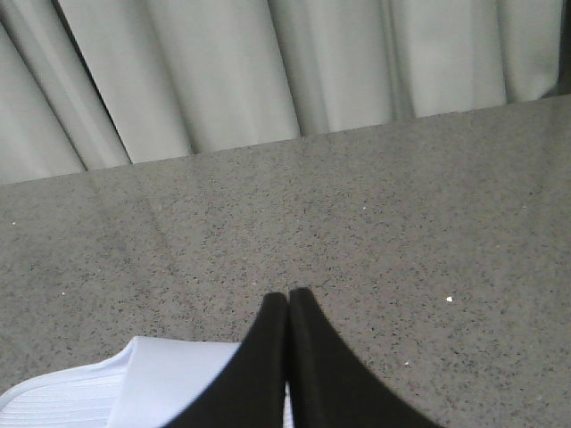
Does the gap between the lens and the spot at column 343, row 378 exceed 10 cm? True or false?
false
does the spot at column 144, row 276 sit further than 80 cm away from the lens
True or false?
false
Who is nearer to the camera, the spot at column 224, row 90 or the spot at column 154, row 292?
the spot at column 154, row 292
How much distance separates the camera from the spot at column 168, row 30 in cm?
about 59.7 cm
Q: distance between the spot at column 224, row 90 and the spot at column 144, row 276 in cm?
about 30.5 cm
